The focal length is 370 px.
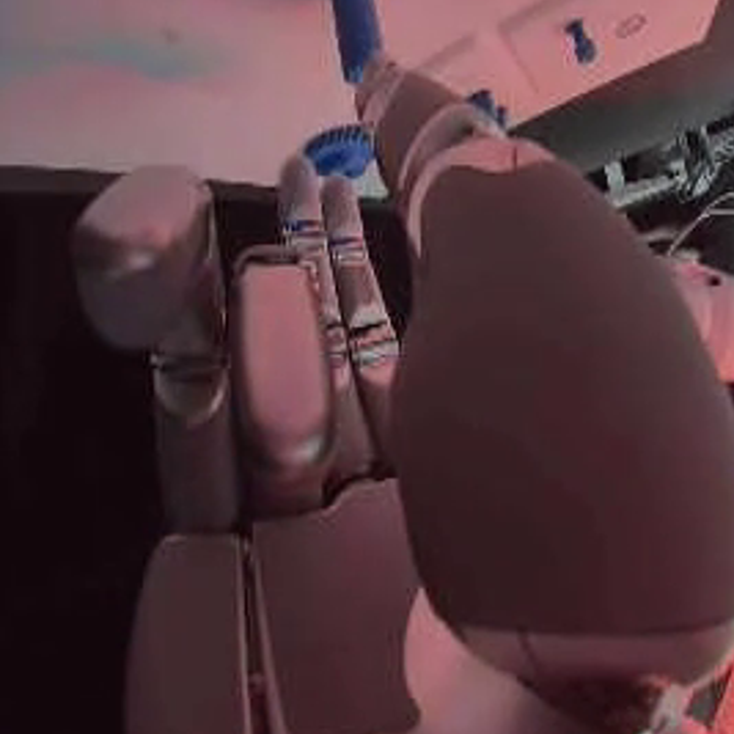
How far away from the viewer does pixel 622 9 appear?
0.14 meters

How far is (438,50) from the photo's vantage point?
0.17m

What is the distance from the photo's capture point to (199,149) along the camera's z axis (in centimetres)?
21.0

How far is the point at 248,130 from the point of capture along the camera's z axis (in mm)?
207

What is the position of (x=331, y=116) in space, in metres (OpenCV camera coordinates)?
(-0.028, -0.129, 0.220)

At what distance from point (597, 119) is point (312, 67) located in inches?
13.99

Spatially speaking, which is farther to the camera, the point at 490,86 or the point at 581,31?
the point at 490,86

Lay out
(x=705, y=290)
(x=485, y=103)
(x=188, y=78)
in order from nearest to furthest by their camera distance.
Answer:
(x=188, y=78) → (x=485, y=103) → (x=705, y=290)

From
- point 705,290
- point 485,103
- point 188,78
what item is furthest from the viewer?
point 705,290

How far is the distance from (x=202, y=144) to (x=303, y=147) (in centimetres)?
7.6

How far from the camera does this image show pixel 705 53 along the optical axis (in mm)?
197

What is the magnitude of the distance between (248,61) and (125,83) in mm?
61

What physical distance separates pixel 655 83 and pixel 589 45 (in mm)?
222

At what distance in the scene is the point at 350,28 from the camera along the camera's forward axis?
10.3cm

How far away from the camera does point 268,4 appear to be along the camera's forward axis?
0.12m

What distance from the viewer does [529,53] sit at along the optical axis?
180 mm

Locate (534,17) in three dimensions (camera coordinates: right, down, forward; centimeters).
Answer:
(8.9, -15.2, 14.8)

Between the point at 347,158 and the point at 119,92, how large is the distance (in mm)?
162

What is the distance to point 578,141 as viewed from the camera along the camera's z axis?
392 mm

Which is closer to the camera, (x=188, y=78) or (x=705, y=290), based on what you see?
(x=188, y=78)

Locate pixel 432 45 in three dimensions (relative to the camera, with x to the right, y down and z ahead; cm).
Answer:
(3.2, -14.0, 16.7)

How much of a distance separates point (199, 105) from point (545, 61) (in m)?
0.22

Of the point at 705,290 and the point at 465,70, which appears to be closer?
the point at 465,70
